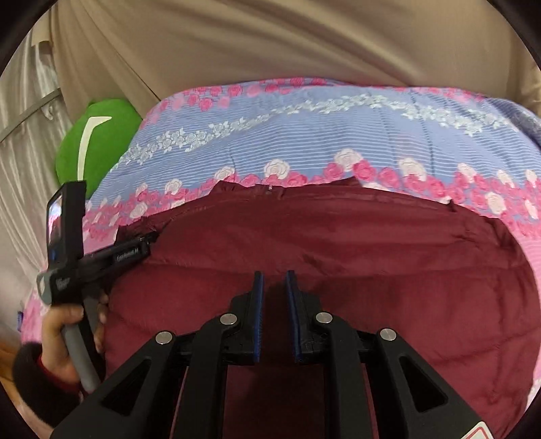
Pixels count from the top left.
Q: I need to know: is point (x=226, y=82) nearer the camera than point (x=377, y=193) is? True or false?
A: false
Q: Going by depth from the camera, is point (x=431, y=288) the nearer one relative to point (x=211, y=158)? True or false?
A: true
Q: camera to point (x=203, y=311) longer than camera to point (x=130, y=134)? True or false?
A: false
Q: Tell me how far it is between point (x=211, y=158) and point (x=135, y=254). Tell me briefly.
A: Looks like 24.3 cm.
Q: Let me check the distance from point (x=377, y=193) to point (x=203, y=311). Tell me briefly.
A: Approximately 18.1 cm.
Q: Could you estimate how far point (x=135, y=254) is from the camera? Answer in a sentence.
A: Point (x=135, y=254) sits about 18.7 cm away.
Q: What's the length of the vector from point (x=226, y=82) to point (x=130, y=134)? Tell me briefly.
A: Roughly 34.9 cm.
